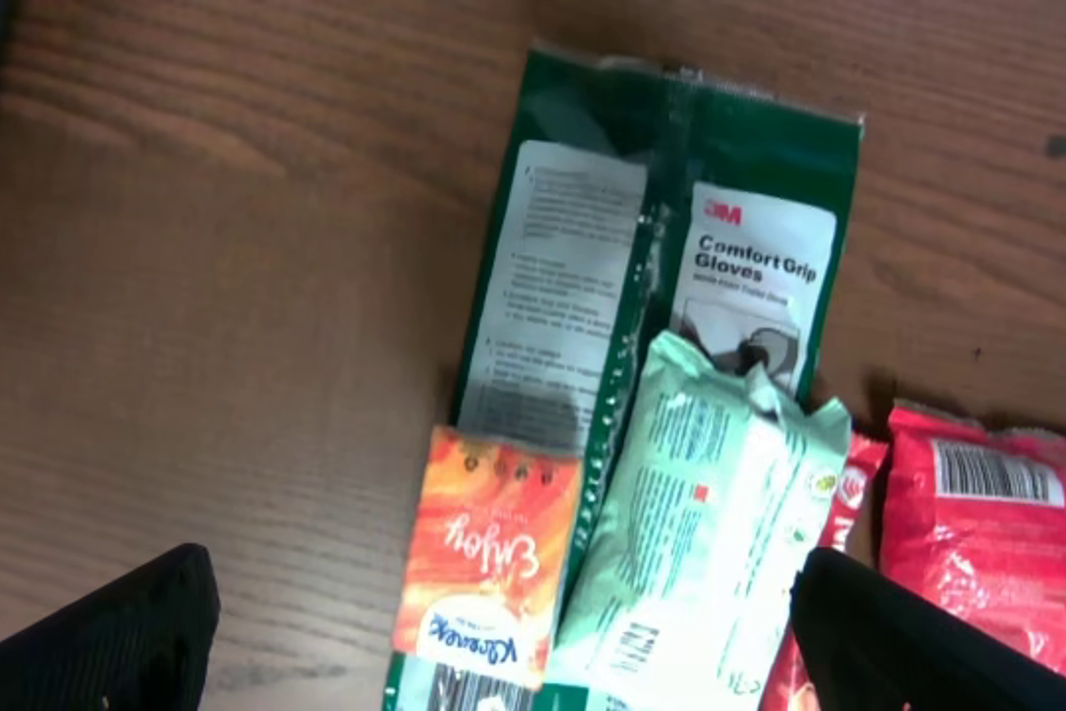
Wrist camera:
Operator: Would tapping the pale green wipes packet seen at <729, 463> from the right move it closer to the middle of the image?
Robot: Yes
Operator: Measured horizontally, which is nearer the right border of the photo: the pale green wipes packet seen at <729, 463> or the orange tissue packet seen at <498, 506>?
Robot: The pale green wipes packet
